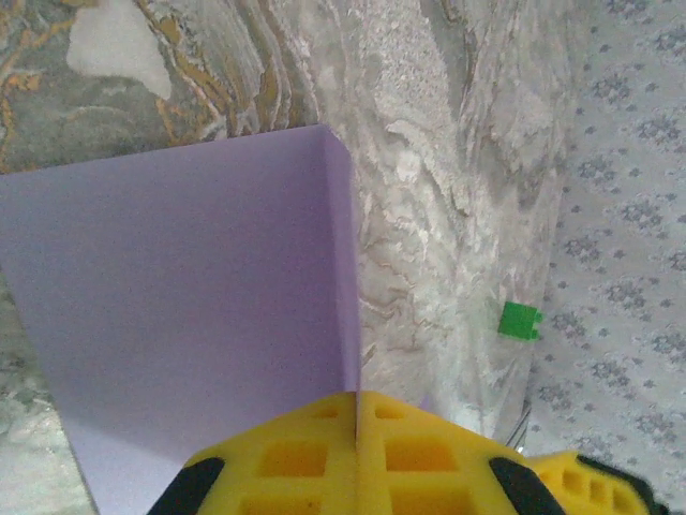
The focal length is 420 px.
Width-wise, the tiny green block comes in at 3.1 centimeters.
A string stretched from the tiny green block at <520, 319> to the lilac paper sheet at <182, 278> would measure 35.3 centimeters.
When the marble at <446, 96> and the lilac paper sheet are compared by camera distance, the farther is the marble.
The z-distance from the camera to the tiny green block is 38.9 centimeters.
